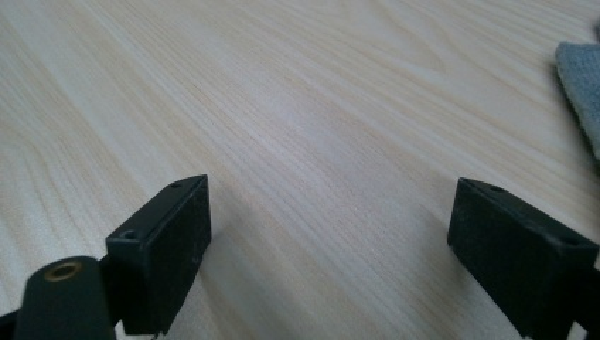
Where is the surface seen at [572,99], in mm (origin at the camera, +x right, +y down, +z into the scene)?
(110, -28, 123)

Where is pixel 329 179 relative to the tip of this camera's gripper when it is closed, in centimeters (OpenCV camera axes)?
(0.2, -0.3, 0.0)

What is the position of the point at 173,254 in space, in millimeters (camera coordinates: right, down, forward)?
(-28, 18, 67)

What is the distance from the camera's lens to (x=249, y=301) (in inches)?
3.64

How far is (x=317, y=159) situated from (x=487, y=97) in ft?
0.26

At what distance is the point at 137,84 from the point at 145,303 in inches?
4.25

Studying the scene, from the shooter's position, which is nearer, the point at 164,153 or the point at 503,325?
the point at 503,325

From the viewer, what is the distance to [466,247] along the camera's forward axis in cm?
8.3

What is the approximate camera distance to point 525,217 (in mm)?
65

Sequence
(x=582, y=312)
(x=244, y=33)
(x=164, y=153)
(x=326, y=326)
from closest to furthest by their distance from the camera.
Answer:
(x=582, y=312), (x=326, y=326), (x=164, y=153), (x=244, y=33)

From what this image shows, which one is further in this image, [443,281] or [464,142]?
[464,142]

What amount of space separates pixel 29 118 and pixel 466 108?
0.600ft

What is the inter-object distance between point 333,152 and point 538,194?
7.5 cm

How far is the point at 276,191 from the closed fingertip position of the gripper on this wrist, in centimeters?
1.7

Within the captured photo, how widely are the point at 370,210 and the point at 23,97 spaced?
154 millimetres

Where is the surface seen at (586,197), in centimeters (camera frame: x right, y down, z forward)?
(10.2, 1.0, 10.9)

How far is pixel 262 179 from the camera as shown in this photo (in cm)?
11.2

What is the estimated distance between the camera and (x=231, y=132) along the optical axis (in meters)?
0.12

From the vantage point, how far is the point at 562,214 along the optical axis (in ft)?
0.35

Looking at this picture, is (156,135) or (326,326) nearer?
(326,326)

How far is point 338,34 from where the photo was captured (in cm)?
15.1

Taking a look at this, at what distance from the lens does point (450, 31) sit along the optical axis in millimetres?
152

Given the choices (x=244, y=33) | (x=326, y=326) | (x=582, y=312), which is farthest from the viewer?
(x=244, y=33)

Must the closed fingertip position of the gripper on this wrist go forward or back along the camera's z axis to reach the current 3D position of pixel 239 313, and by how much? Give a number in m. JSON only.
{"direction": "back", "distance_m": 0.022}

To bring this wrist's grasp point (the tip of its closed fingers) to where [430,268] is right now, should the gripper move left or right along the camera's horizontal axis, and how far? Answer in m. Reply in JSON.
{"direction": "right", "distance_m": 0.033}

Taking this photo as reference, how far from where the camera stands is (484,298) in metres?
0.09

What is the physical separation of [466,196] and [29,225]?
5.48 inches
